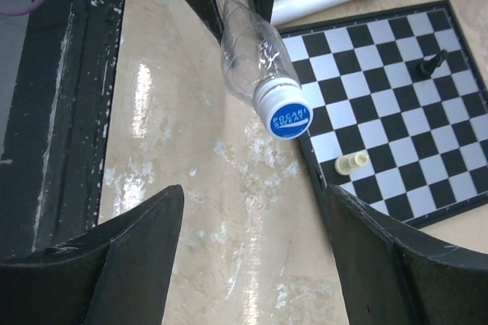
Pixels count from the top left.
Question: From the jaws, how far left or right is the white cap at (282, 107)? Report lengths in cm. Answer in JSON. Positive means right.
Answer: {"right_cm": 1.5}

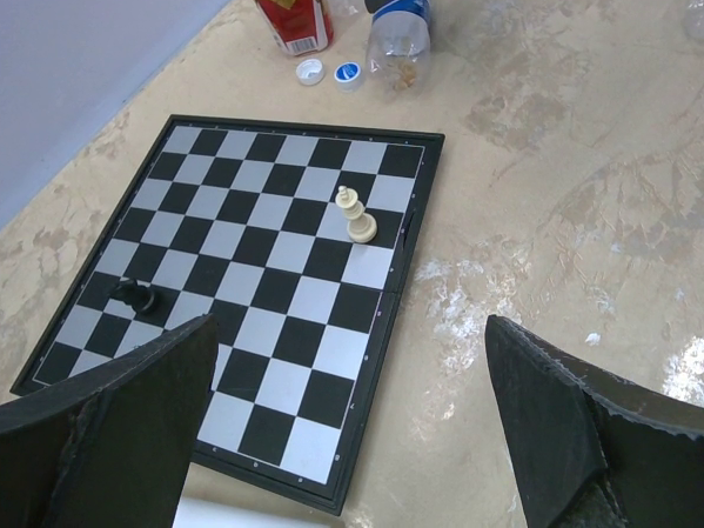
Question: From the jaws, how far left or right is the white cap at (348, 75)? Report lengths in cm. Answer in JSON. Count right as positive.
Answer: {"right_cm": -1.8}

